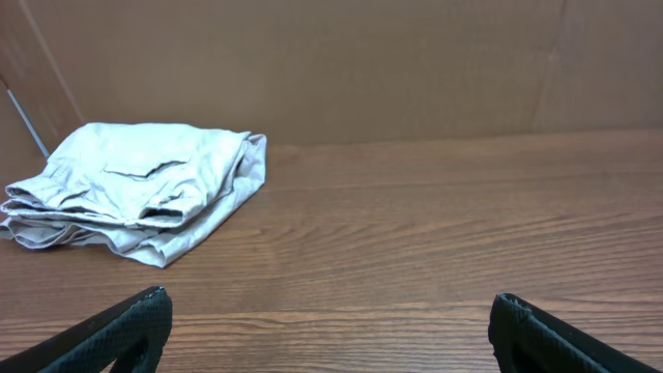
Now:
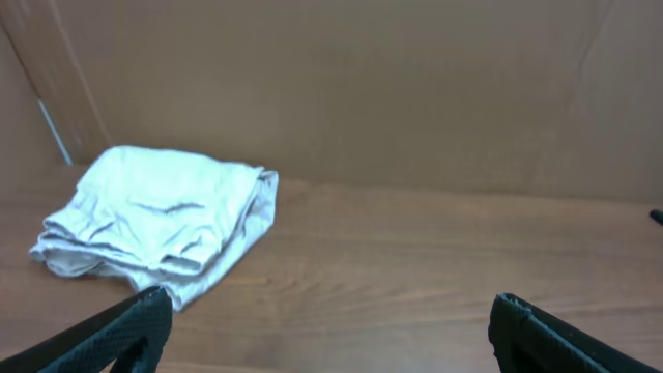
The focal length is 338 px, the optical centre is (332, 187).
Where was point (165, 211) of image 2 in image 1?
[145, 176]
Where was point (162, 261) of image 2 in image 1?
[140, 218]
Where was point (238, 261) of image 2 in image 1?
[228, 217]
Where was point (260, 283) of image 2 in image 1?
[253, 234]
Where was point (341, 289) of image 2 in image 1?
[343, 231]
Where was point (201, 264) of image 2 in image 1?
[183, 214]
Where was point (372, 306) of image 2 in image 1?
[379, 242]
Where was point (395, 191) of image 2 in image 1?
[392, 144]
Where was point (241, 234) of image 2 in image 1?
[230, 192]
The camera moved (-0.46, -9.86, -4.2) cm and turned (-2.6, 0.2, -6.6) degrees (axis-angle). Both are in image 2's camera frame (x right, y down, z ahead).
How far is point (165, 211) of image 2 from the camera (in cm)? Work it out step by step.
Same point in image 1: (145, 176)
Lens distortion: small
Without the rotation = (145, 176) rotated by (2.6, -0.2, 6.6) degrees = (146, 139)
Shift in y = 139 − 211 = -72 px
Pixels from centre = 139 − 187 = -48 px
Depth = (focal length × move down − pixels from centre × move ahead) ÷ shift = (338 × (-9.86) − (-48) × (-4.2)) ÷ (-72) = (-3332.68 − 201.6) ÷ (-72) = -3534.28 ÷ (-72) = 49.1 cm
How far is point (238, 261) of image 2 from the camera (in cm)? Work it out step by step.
Same point in image 1: (228, 217)
Lens distortion: small
Without the rotation = (228, 217) rotated by (2.6, -0.2, 6.6) degrees = (225, 189)
Shift in y = 189 − 261 = -72 px
Pixels from centre = 189 − 187 = 2 px
Depth = (focal length × move down − pixels from centre × move ahead) ÷ shift = (338 × (-9.86) − 2 × (-4.2)) ÷ (-72) = (-3332.68 − (-8.4)) ÷ (-72) = -3324.28 ÷ (-72) = 46.2 cm
